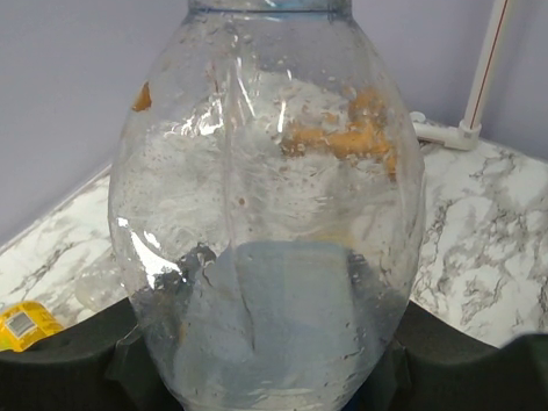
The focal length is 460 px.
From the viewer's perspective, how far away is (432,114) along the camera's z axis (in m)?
0.823

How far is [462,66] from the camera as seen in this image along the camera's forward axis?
2.384 ft

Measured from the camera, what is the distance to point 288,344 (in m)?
0.073

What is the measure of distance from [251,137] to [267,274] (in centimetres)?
2.2

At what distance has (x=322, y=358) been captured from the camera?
73 mm

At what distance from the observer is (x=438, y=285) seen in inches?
22.76

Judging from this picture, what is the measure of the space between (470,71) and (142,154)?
759 millimetres

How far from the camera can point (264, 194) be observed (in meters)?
0.071

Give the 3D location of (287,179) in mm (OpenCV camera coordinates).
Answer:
(2, -4, 71)

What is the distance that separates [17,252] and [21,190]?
0.299 feet

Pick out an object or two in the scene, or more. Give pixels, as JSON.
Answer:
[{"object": "clear bottle", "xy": [271, 209]}]

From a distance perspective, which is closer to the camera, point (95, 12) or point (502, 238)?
point (502, 238)

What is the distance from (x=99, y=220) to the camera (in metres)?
0.707

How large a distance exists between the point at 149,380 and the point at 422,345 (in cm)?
4.7

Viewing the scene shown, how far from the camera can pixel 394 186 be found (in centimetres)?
7.9

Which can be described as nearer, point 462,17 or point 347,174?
point 347,174

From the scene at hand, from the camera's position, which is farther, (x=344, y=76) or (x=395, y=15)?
(x=395, y=15)

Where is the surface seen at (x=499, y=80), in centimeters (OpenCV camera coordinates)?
(36.4, -20.2, 71.1)
